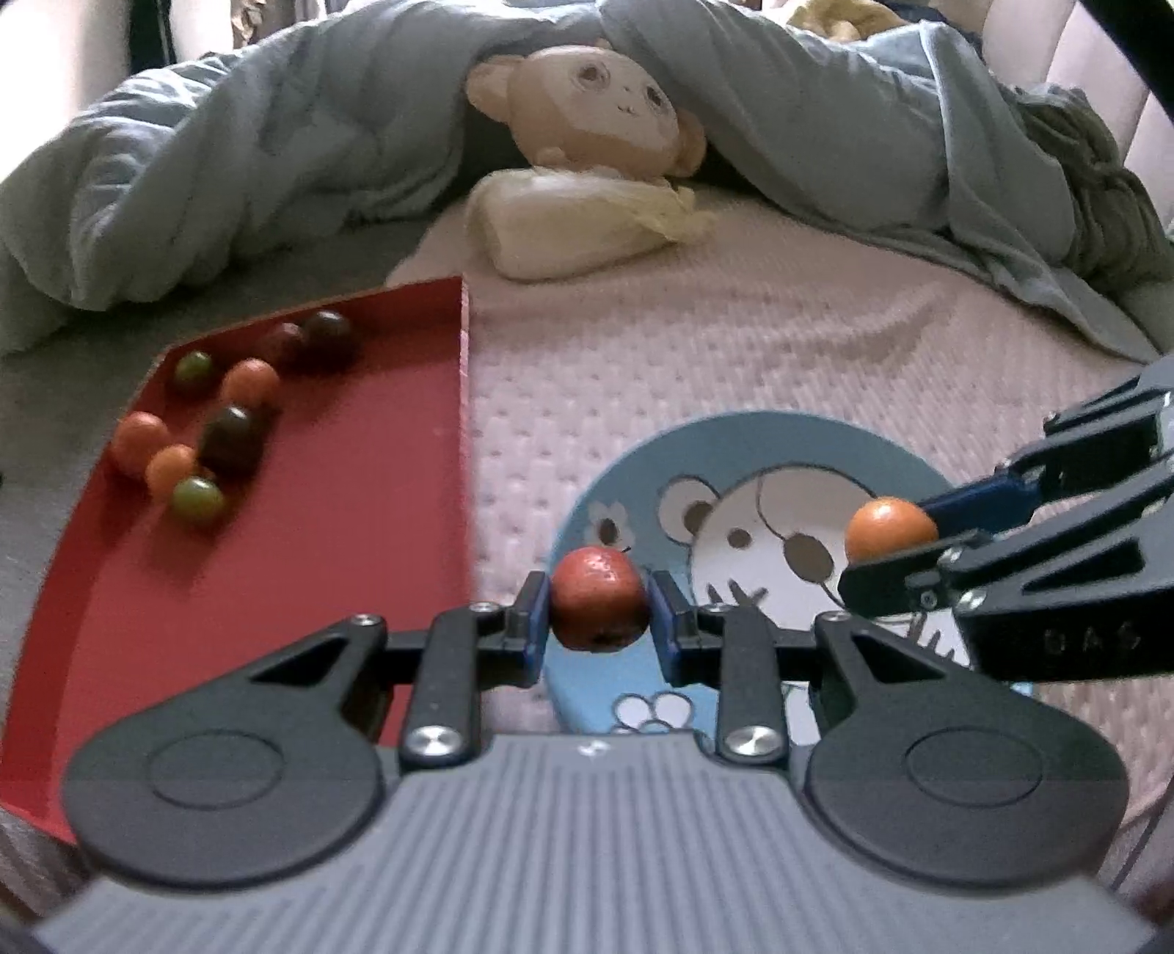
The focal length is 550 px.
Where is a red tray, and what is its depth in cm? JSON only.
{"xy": [309, 558], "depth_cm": 21.8}
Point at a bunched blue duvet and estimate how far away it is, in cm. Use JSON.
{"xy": [221, 184], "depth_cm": 35.7}
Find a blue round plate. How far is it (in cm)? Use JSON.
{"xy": [764, 441], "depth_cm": 25.1}
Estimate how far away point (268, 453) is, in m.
0.266
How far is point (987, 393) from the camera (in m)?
0.311
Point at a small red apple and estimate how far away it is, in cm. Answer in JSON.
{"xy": [596, 596], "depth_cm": 13.9}
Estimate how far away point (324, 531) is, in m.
0.229
